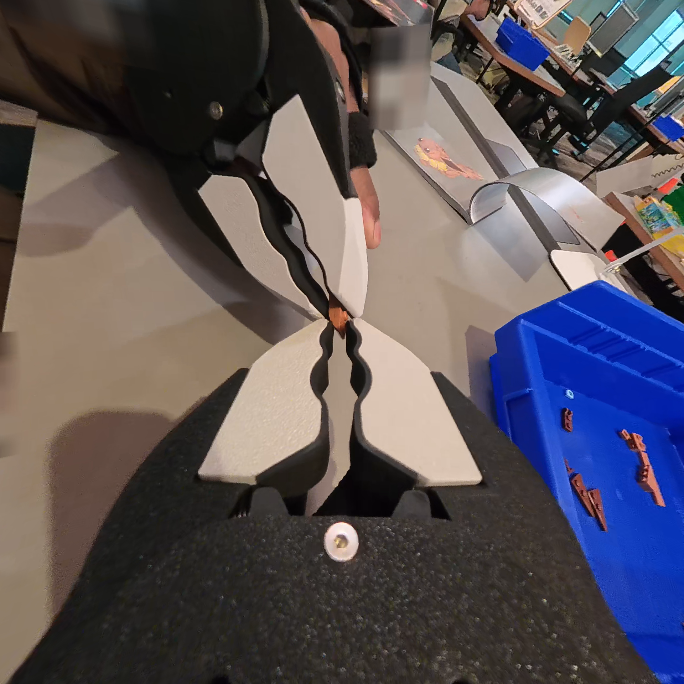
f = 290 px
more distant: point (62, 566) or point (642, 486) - Point (642, 486)
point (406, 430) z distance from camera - 8 cm
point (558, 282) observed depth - 40 cm
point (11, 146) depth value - 24 cm
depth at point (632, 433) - 29 cm
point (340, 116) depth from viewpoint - 11 cm
